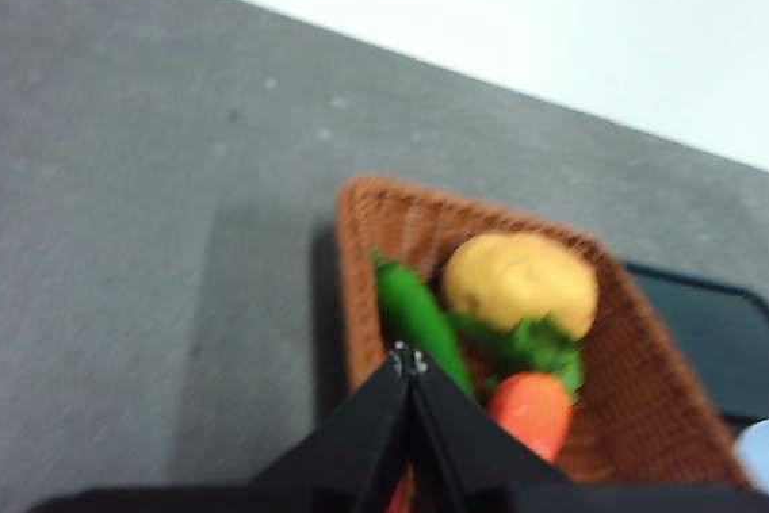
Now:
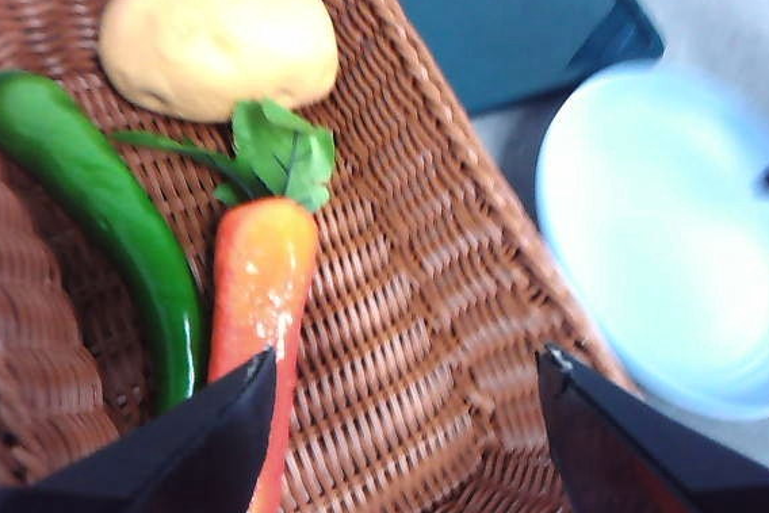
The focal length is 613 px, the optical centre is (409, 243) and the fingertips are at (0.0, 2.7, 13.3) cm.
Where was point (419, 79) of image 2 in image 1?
[652, 344]
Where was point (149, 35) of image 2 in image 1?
[485, 261]
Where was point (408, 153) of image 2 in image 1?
[636, 400]
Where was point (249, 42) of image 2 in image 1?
[546, 279]
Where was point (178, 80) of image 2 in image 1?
[493, 293]
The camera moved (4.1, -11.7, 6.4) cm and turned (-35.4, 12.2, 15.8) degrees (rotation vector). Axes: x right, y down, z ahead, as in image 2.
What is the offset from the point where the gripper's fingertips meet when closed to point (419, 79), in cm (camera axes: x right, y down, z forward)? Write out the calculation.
In image 1: (652, 344)
Lens distortion: small
Corrected for the turn = (652, 344) rotated by (35.4, -12.2, -15.8) degrees = (492, -107)
Shift in y = -107 − 79 = -186 px
Pixels from centre = -107 − 243 = -350 px
Depth = (focal length × move down − pixels from centre × move ahead) ÷ shift = (613 × (-11.7) − (-350) × 6.4) ÷ (-186) = (-7172.1 − (-2240)) ÷ (-186) = -4932.1 ÷ (-186) = 26.5 cm
Right of the camera = (x − centre x) × depth ÷ focal length = (419 − 409) × 26.5 ÷ 613 = 0.4 cm
Down from the camera = (y − centre y) × depth ÷ focal length = (79 − 243) × 26.5 ÷ 613 = -7.1 cm
Offset = (right, down, depth) − fingertips = (0.4, -7.1, 26.5) − (0.0, 2.7, 13.3) = (0.4, -9.8, 13.2) cm
Would the fingertips close on that exact spot? no
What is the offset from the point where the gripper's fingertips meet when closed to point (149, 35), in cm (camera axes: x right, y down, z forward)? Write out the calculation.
In image 1: (485, 261)
Lens distortion: small
Corrected for the turn = (485, 261) rotated by (35.4, -12.2, -15.8) degrees = (294, -169)
Shift in y = -169 − 35 = -204 px
Pixels from centre = -169 − 243 = -412 px
Depth = (focal length × move down − pixels from centre × move ahead) ÷ shift = (613 × (-11.7) − (-412) × 6.4) ÷ (-204) = (-7172.1 − (-2636.8)) ÷ (-204) = -4535.3 ÷ (-204) = 22.2 cm
Right of the camera = (x − centre x) × depth ÷ focal length = (149 − 409) × 22.2 ÷ 613 = -9.4 cm
Down from the camera = (y − centre y) × depth ÷ focal length = (35 − 243) × 22.2 ÷ 613 = -7.5 cm
Offset = (right, down, depth) − fingertips = (-9.4, -7.5, 22.2) − (0.0, 2.7, 13.3) = (-9.4, -10.2, 8.9) cm
Would the fingertips close on that exact spot? no
